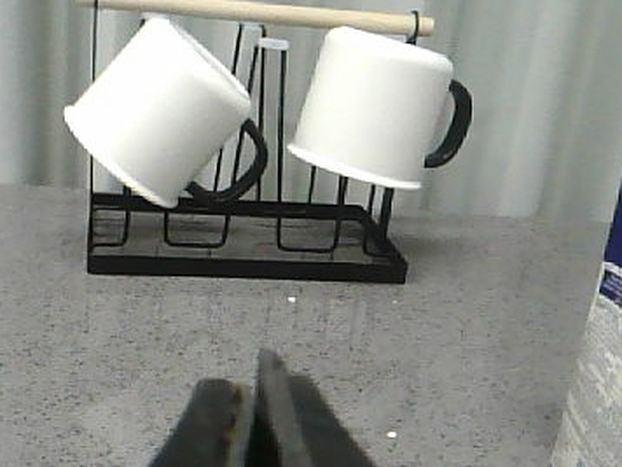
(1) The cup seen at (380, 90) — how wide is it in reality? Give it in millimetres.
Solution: 88 millimetres
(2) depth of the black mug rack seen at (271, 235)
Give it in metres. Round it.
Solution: I'd estimate 0.68 metres.
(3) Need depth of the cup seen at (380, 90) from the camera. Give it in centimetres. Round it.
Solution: Maybe 53 centimetres.
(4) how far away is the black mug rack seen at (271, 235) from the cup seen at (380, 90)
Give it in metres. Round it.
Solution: 0.19 metres
